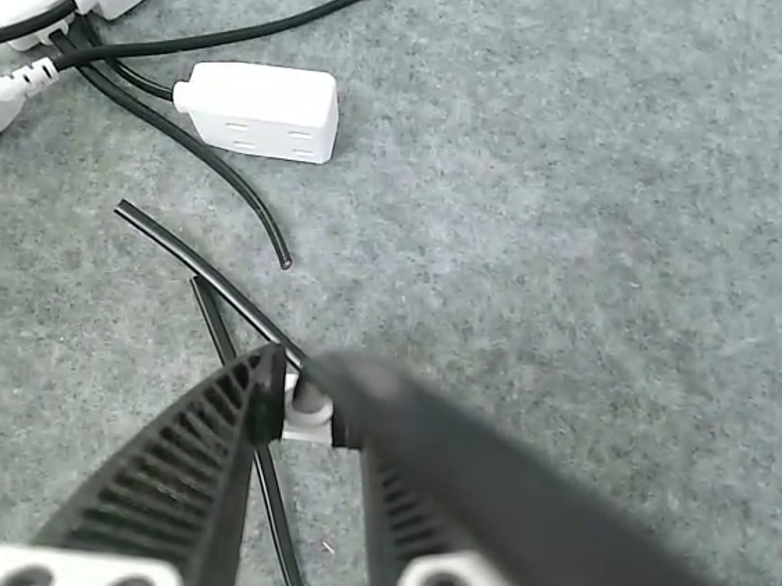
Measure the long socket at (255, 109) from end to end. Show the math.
Actual size: about 5.8 cm
Endpoints: (174, 99), (338, 120)
Apparent size = sqrt((338 - 174)^2 + (120 - 99)^2) = 165 px
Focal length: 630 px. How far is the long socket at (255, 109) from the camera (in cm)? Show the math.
Distance = focal length * actual size / apparent size = 630 * 5.8 / 165 = 22.1 cm
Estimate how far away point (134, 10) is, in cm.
25.9
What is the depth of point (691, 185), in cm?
23.6
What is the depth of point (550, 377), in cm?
20.8
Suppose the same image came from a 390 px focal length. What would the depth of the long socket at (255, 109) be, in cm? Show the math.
Distance = focal length * actual size / apparent size = 390 * 5.8 / 165 = 13.7 cm
